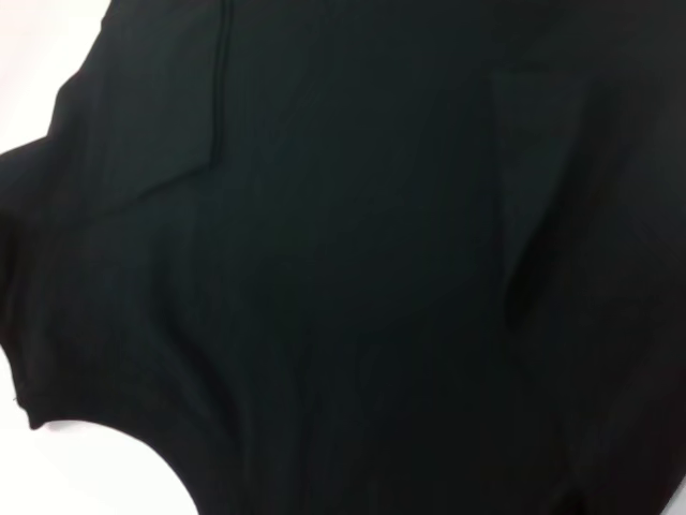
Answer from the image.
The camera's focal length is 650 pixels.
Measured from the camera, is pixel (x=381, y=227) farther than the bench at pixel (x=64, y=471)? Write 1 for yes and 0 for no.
0

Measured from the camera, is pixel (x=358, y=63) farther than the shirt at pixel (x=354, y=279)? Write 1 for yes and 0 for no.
1

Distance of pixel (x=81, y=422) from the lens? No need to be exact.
The depth is 35 cm.

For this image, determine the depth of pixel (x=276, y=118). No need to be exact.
Depth: 35 cm.

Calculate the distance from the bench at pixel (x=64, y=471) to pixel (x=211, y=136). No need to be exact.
roughly 20 cm

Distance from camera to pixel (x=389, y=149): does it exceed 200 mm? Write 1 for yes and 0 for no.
1

